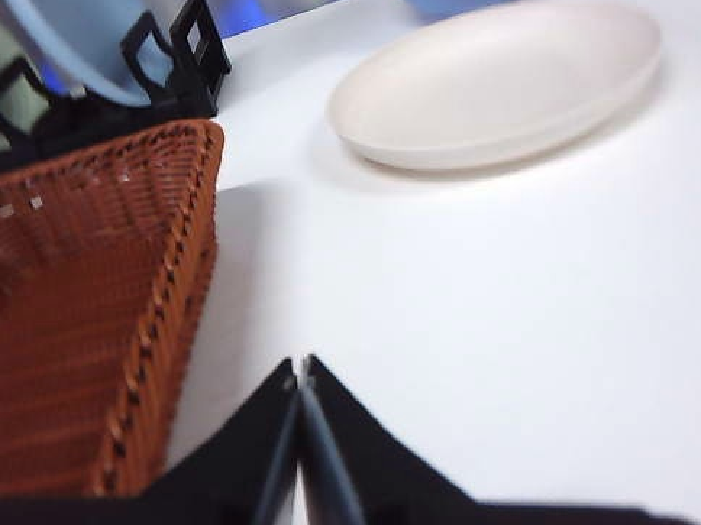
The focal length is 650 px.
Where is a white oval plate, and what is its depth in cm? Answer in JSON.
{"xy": [500, 80], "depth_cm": 44.4}
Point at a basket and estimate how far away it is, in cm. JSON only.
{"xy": [15, 323], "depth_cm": 39.3}
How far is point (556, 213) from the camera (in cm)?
31.7
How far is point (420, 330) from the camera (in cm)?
28.4
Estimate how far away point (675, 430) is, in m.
0.21
